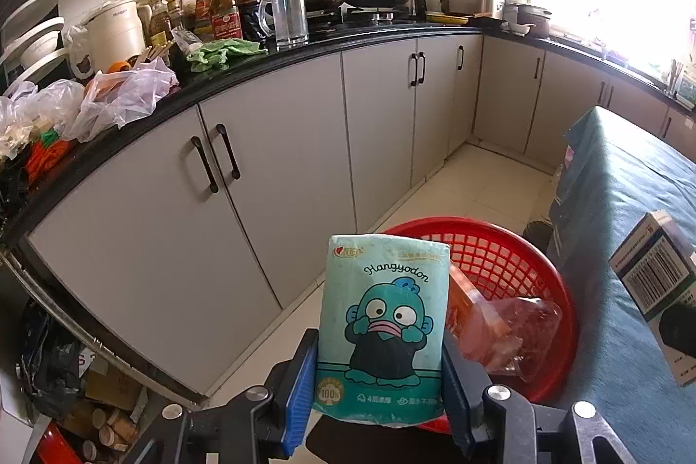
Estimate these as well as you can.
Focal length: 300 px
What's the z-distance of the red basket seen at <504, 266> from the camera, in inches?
11.5 inches.
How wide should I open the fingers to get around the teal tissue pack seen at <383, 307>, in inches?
1.8 inches.
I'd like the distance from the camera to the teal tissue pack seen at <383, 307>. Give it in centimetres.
10.8 centimetres.
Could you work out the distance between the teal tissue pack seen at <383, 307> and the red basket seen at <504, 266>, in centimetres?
22.6 centimetres.
